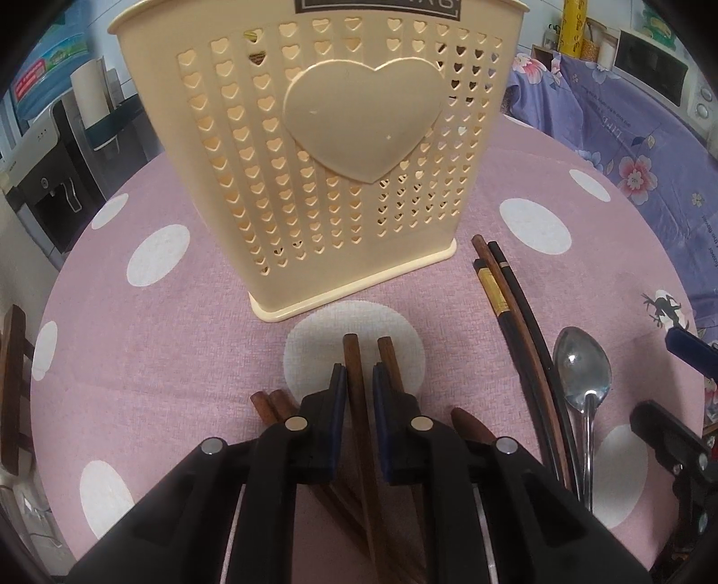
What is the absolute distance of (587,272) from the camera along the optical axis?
0.162 meters

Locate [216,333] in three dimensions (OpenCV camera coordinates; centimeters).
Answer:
(-8.3, 1.8, 14.4)

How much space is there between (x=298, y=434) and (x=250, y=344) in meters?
0.079

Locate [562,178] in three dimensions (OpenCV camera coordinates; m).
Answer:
(0.244, -0.148, 0.240)

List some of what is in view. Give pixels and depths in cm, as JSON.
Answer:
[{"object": "cream utensil holder", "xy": [323, 166], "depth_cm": 8.6}]

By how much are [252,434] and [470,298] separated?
0.139m

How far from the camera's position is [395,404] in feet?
0.298

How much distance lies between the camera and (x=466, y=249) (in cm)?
17.3

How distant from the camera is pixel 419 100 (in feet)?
0.243

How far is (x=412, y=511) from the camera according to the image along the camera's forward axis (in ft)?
0.309

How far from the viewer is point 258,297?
133 millimetres

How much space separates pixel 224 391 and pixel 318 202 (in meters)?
0.104

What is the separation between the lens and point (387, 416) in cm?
8.5

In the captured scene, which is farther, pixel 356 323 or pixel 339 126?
pixel 356 323

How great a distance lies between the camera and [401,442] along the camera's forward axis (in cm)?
7.4

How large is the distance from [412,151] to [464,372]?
105mm

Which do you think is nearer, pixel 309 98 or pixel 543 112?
pixel 309 98

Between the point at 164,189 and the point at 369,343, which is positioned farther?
the point at 164,189
